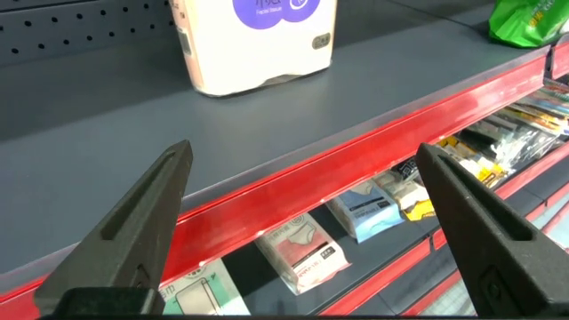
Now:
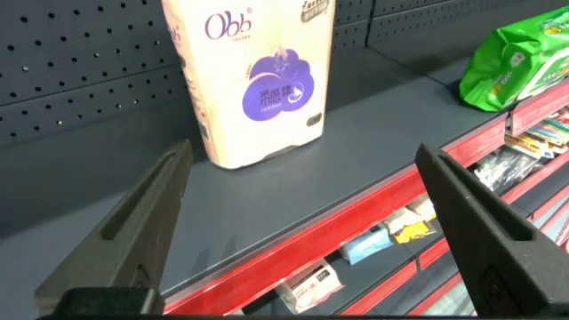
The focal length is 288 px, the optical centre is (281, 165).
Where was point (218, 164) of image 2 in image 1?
[203, 90]
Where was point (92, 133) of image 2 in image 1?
[60, 68]
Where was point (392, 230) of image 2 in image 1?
[403, 206]
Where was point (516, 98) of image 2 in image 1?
[560, 29]
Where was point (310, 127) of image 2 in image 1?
[317, 51]
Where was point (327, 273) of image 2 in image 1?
[332, 250]
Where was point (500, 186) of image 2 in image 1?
[518, 162]
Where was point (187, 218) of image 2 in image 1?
[161, 145]
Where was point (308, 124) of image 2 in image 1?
[315, 45]
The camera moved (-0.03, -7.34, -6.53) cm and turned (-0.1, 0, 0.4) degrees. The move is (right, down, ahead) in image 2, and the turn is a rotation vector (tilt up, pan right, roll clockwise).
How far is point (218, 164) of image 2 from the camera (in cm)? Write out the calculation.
Same point in image 1: (203, 90)
Lens distortion: small
Corrected for the turn = (203, 90) rotated by (0.1, 0, -0.4) degrees = (202, 90)
Disparity in y = 90 − 164 = -74 px
Pixels from centre = 90 − 165 = -75 px
Depth = (focal length × move down − pixels from centre × move ahead) / disparity = (288 × (-7.34) − (-75) × (-6.53)) / (-74) = (-2113.92 − 489.75) / (-74) = -2603.67 / (-74) = 35.2 cm
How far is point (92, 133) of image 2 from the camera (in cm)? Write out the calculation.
Same point in image 1: (60, 68)
Lens distortion: small
Corrected for the turn = (60, 68) rotated by (0.1, 0, -0.4) degrees = (59, 69)
Disparity in y = 69 − 133 = -64 px
Pixels from centre = 69 − 165 = -96 px
Depth = (focal length × move down − pixels from centre × move ahead) / disparity = (288 × (-7.34) − (-96) × (-6.53)) / (-64) = (-2113.92 − 626.88) / (-64) = -2740.8 / (-64) = 42.8 cm
